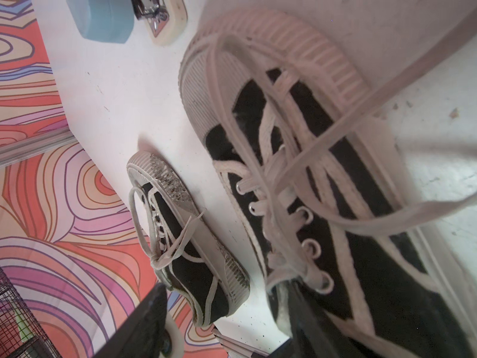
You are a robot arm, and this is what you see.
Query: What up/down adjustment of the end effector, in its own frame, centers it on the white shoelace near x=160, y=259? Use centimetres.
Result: 11.1 down
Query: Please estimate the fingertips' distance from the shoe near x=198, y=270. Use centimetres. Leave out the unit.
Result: 17.4
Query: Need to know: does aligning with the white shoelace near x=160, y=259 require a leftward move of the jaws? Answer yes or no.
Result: yes
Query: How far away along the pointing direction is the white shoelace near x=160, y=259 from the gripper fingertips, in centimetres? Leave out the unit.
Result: 12.3
